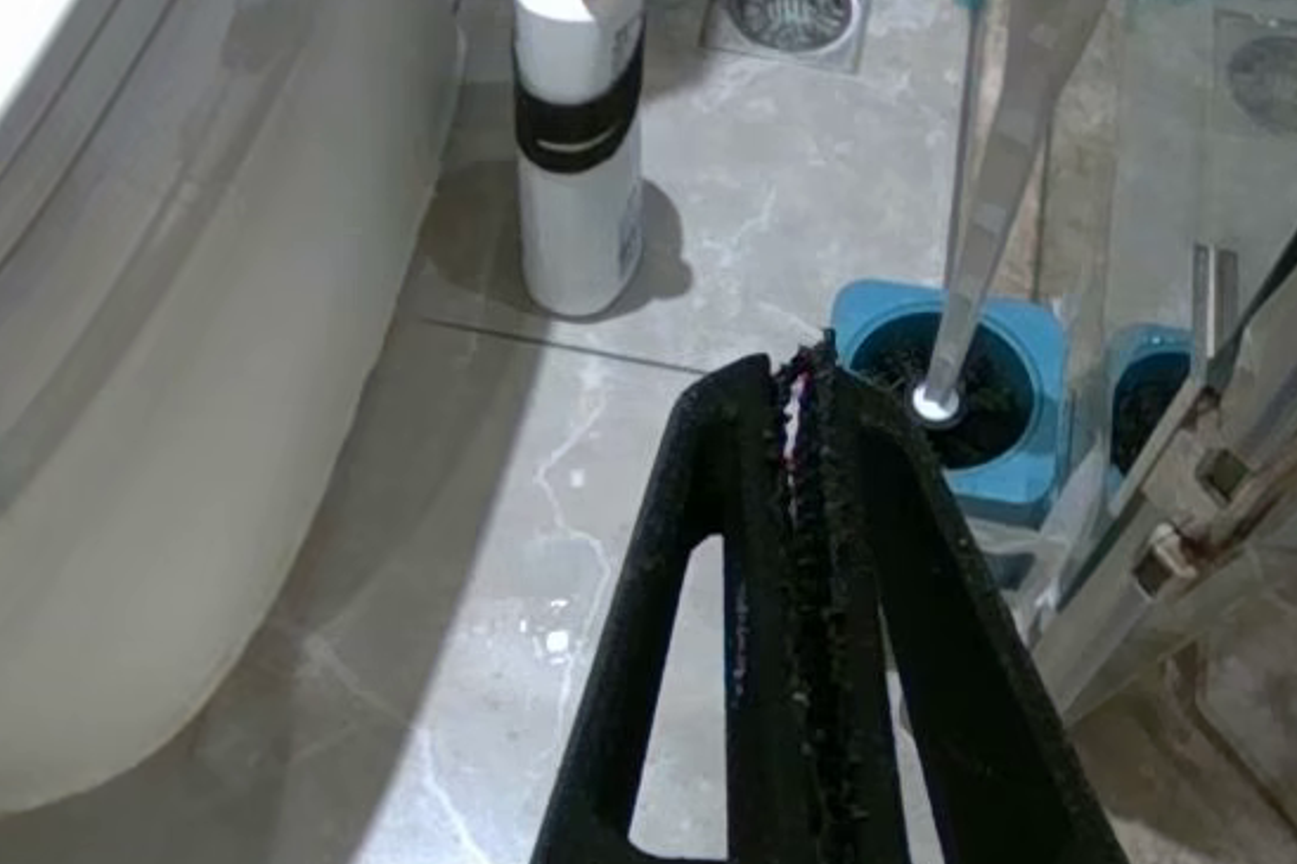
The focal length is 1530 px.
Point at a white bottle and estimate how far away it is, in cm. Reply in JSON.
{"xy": [581, 1], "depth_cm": 64.3}
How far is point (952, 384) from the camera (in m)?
0.614
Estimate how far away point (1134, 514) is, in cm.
49.9
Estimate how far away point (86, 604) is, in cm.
60.7
